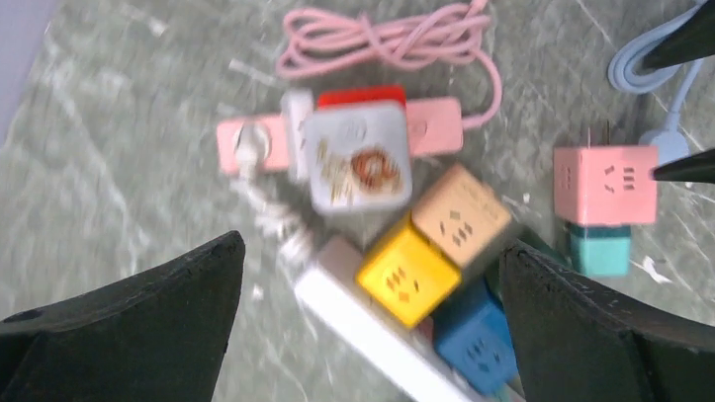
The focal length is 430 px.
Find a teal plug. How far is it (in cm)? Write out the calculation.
Location: (601, 243)
Opposite edges: (571, 250), (629, 250)
Size in pixels = 629 − 571 = 58 px
Physical size ≈ 4.4 cm
Depth = focal length × physical size / size in pixels = 430 × 4.4 / 58 = 32.6 cm
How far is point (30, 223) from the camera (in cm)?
39.4
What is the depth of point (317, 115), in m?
0.231
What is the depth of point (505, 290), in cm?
14.0
